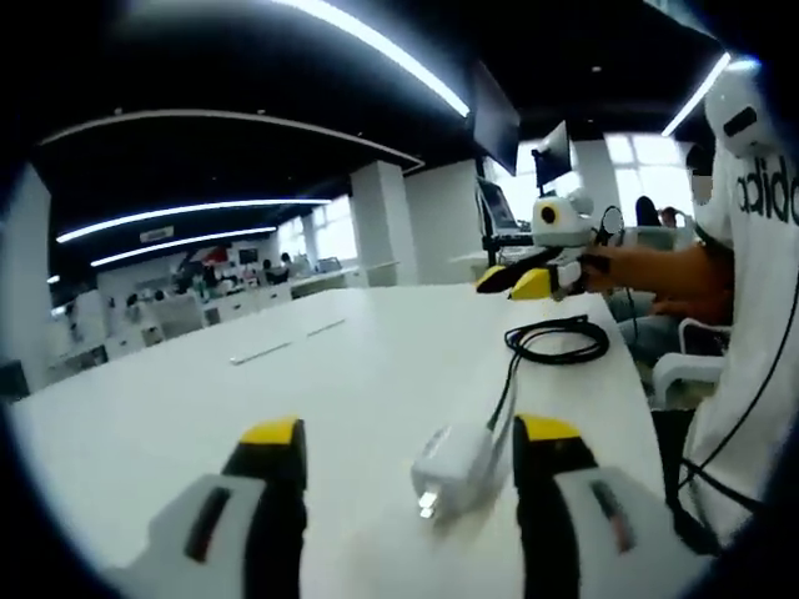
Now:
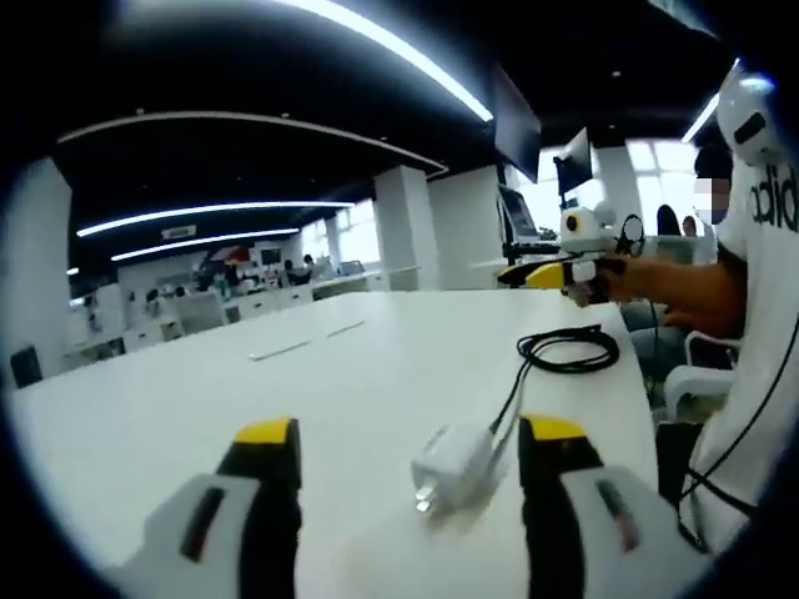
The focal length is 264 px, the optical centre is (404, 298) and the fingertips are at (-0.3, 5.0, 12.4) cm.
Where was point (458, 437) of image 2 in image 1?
[457, 439]
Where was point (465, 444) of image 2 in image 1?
[465, 446]
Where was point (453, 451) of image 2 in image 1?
[454, 454]
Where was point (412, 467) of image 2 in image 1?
[412, 473]
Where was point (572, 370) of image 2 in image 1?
[563, 361]
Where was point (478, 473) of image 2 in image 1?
[480, 474]
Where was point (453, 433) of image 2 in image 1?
[452, 435]
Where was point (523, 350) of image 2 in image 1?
[511, 342]
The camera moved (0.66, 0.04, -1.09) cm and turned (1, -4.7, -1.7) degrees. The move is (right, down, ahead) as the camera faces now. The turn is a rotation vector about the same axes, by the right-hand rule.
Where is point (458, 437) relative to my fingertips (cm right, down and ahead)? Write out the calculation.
In image 1: (457, 439)
Lens distortion: large, but it has little effect on this depth
Corrected for the turn = (457, 439) rotated by (-1, 4.7, 1.7) degrees = (476, 450)
Shift in x = 476 - 458 = 18 px
Pixels from centre = 476 - 404 = 72 px
Depth = (focal length * move right - pixels from centre * move ahead) / shift = (264 * 0.66 - 72 * (-1.09)) / 18 = (174.24 - (-78.48)) / 18 = 252.72 / 18 = 14.0 cm
Right of the camera ≈ 3.2 cm
Down from the camera ≈ 8.3 cm
Offset = (right, down, depth) - fingertips = (3.2, 8.3, 14.0) - (-0.3, 5.0, 12.4) = (3.5, 3.3, 1.6) cm
Between the fingers? no
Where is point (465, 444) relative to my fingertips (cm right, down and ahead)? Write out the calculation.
In image 1: (465, 446)
Lens distortion: large, but it has little effect on this depth
Corrected for the turn = (465, 446) rotated by (-1, 4.7, 1.7) degrees = (484, 458)
Shift in x = 484 - 465 = 19 px
Pixels from centre = 484 - 404 = 80 px
Depth = (focal length * move right - pixels from centre * move ahead) / shift = (264 * 0.66 - 80 * (-1.09)) / 19 = (174.24 - (-87.2)) / 19 = 261.44 / 19 = 13.8 cm
Right of the camera ≈ 3.6 cm
Down from the camera ≈ 8.8 cm
Offset = (right, down, depth) - fingertips = (3.6, 8.8, 13.8) - (-0.3, 5.0, 12.4) = (3.9, 3.8, 1.4) cm
Between the fingers? no
